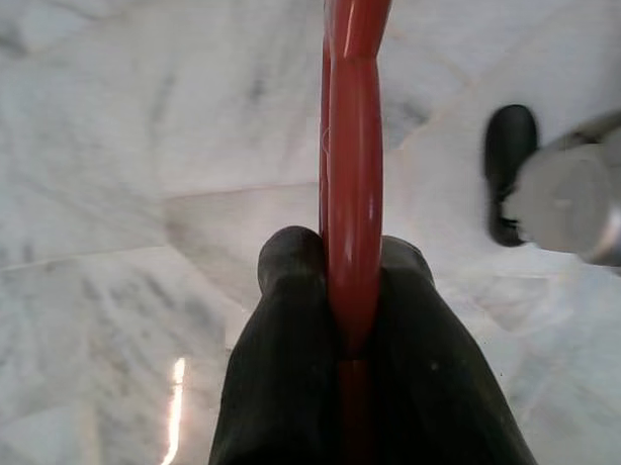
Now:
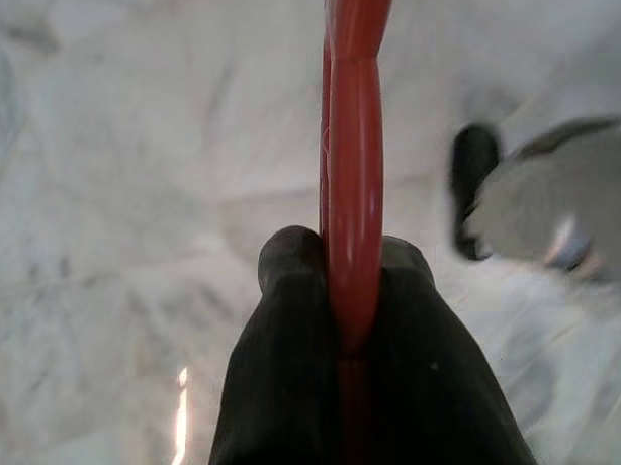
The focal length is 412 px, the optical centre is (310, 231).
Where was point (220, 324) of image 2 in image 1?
[163, 312]
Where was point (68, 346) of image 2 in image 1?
[30, 326]
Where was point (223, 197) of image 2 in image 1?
[165, 194]
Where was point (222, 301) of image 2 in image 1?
[164, 290]
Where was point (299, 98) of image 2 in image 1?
[232, 105]
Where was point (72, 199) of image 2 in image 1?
[37, 190]
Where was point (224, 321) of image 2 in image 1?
[166, 309]
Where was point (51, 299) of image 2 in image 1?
[16, 282]
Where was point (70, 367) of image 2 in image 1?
[31, 346]
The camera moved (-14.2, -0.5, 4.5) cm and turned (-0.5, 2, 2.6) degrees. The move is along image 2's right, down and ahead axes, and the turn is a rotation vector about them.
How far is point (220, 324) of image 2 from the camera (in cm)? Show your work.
Same point in image 1: (163, 312)
Lens distortion: small
Corrected for the turn = (163, 312) rotated by (0.5, -2, -2.6) degrees = (151, 316)
Parallax in x = 151 − 220 = -69 px
Pixels from centre = 151 − 310 = -159 px
Depth = (focal length × move right − pixels from centre × move ahead) / parallax = (412 × (-14.2) − (-159) × 4.5) / (-69) = (-5850.4 − (-715.5)) / (-69) = -5134.9 / (-69) = 74.4 cm
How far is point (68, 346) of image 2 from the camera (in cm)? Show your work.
Same point in image 1: (30, 326)
Lens distortion: small
Corrected for the turn = (30, 326) rotated by (0.5, -2, -2.6) degrees = (14, 338)
Parallax in x = 14 − 68 = -54 px
Pixels from centre = 14 − 310 = -296 px
Depth = (focal length × move right − pixels from centre × move ahead) / parallax = (412 × (-14.2) − (-296) × 4.5) / (-54) = (-5850.4 − (-1332)) / (-54) = -4518.4 / (-54) = 83.7 cm
